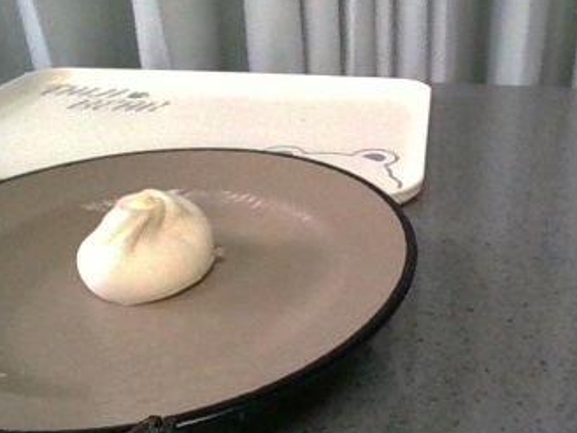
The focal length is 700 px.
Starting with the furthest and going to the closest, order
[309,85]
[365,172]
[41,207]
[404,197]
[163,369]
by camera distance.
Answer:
[309,85] > [365,172] > [404,197] > [41,207] > [163,369]

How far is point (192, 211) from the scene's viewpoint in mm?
319

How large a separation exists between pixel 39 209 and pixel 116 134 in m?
0.230

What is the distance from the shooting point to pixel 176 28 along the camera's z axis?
740 mm

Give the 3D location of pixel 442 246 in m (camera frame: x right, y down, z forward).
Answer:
(0.088, 0.017, 0.393)

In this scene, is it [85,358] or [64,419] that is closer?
[64,419]

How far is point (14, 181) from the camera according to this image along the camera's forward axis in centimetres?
38.0

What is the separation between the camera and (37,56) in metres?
0.782

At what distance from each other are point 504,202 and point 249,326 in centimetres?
22.6

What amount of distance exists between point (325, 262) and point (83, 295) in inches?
4.31

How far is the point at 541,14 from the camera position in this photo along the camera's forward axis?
0.670 metres

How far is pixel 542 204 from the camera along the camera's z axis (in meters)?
0.440

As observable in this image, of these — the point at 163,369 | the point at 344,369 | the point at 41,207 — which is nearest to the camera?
the point at 163,369

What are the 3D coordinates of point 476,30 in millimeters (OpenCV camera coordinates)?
(190, -188, 705)

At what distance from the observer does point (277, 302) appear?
303 millimetres

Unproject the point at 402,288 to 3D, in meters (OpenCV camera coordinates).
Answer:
(0.042, 0.027, 0.256)

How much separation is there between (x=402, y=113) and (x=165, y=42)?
0.873ft

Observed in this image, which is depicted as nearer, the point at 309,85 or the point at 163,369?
the point at 163,369

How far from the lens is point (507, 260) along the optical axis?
0.374 m

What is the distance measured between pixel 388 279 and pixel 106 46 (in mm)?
607

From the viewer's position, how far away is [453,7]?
679 millimetres

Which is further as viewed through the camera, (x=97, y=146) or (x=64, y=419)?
(x=97, y=146)

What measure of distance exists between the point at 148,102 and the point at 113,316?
395 millimetres
